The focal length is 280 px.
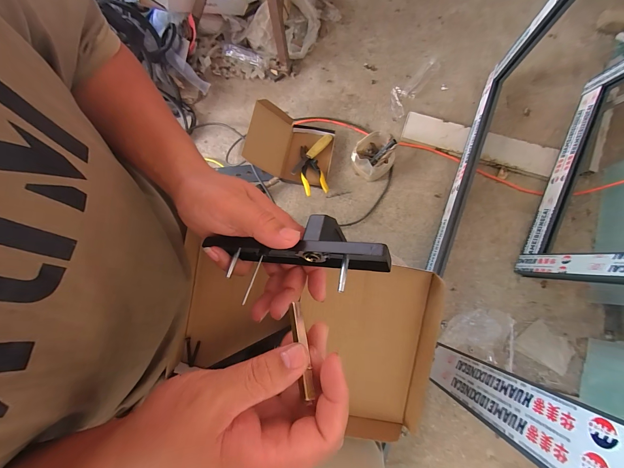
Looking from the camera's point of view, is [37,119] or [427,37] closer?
[37,119]

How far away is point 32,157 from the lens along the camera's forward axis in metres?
0.187

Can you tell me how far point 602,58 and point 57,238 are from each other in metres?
1.583

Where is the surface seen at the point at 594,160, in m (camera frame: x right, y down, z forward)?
(0.866, -0.225, 0.862)

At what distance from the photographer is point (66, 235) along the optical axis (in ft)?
0.689

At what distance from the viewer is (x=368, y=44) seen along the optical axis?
1038mm

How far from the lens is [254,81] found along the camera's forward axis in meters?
1.021

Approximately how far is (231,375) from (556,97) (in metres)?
1.314

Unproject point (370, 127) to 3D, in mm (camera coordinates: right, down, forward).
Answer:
(202, -367, 970)

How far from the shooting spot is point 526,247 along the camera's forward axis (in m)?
0.840

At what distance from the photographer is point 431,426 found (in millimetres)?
768

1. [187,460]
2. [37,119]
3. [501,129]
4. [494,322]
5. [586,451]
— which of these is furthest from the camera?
[501,129]

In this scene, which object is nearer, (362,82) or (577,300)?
(577,300)

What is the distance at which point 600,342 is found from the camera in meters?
0.766

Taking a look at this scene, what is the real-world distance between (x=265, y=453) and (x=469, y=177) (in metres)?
0.886

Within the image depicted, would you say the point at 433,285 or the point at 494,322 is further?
the point at 494,322

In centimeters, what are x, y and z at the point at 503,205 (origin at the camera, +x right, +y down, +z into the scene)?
(60.8, -9.1, 89.1)

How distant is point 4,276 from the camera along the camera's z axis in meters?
0.180

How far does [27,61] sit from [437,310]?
1.332 ft

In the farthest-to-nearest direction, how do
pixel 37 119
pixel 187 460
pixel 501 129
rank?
1. pixel 501 129
2. pixel 37 119
3. pixel 187 460

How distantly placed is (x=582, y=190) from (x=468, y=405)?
2.810 ft

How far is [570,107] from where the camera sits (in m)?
0.957

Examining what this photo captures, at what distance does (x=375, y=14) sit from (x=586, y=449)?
4.261 ft
